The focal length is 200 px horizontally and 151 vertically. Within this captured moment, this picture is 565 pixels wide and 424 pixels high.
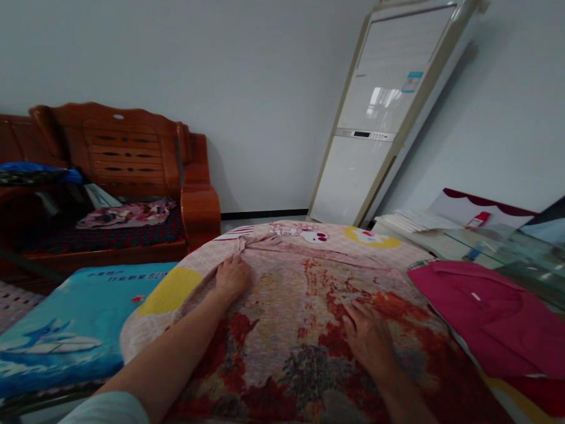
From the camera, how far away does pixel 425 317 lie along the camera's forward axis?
1.371 feet

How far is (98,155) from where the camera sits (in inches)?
42.03

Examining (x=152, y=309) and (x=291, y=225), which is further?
(x=291, y=225)

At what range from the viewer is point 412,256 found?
0.663 meters

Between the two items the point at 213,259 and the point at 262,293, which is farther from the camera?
the point at 213,259

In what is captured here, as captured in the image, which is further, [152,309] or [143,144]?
[143,144]

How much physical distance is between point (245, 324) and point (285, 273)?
6.81 inches

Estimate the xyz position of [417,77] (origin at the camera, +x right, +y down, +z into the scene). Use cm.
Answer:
(63.7, -84.1, 92.3)

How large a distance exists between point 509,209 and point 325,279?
1.226 metres

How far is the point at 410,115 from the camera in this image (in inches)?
41.62

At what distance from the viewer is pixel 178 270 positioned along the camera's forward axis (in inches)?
19.63

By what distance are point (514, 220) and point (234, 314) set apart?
56.45 inches

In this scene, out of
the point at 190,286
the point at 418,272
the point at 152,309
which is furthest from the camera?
the point at 418,272

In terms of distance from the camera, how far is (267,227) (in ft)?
2.504

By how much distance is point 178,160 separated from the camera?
119.1 centimetres

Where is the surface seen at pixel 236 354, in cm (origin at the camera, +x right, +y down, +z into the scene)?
(-7.6, 31.4, 32.0)

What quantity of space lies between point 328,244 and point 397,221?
2.119ft

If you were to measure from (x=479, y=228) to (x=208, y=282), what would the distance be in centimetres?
140.6

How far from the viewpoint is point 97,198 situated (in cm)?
105.7

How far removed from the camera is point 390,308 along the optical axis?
432mm

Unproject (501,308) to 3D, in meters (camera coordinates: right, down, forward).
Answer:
(0.418, 0.243, 0.350)

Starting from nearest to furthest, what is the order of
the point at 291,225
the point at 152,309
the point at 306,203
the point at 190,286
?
the point at 152,309
the point at 190,286
the point at 291,225
the point at 306,203

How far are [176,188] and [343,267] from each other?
1.102m
